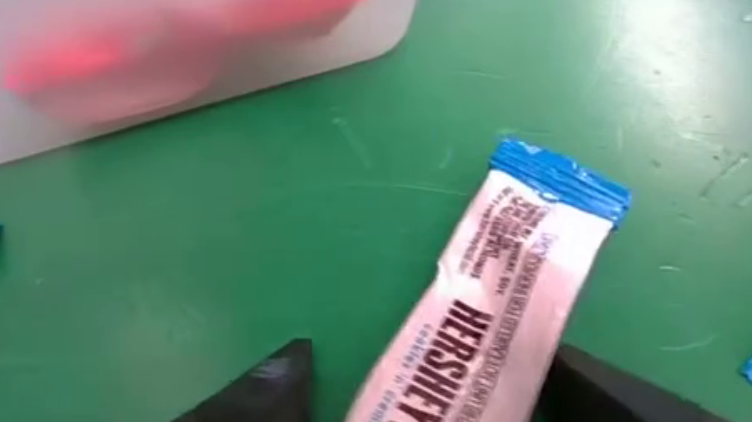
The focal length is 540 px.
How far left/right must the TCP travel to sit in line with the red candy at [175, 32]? That's 2.3 in left.
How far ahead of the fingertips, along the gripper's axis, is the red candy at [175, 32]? 1.5 in along the approach axis.
